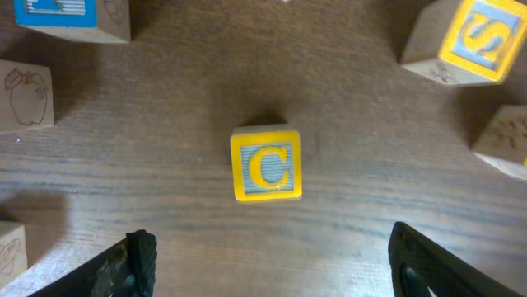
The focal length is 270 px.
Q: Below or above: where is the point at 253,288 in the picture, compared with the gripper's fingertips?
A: Below.
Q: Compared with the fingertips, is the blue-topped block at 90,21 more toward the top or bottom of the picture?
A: Top.
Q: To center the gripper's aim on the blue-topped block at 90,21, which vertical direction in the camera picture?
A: Up.
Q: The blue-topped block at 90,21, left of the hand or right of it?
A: Left.
